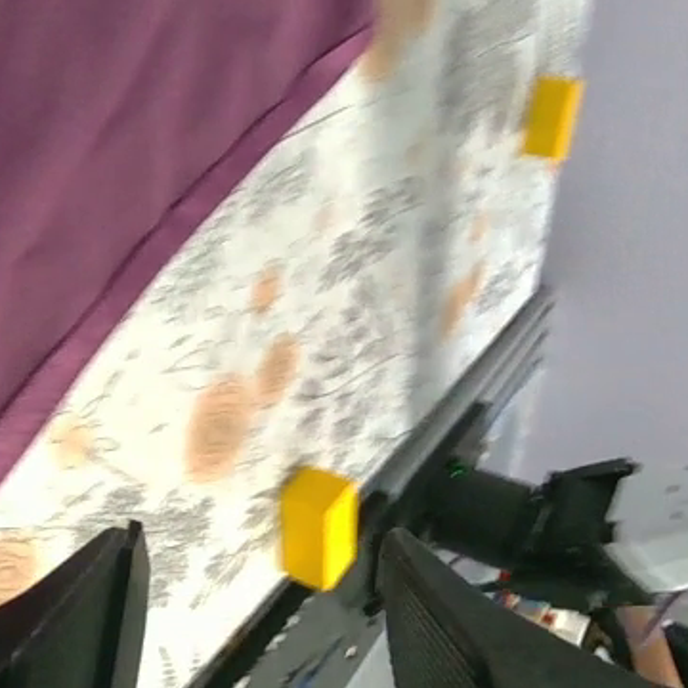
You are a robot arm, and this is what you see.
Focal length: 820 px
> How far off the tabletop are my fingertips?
~84 mm.
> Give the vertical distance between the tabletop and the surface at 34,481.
~0 mm.
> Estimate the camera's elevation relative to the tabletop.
~146 mm.
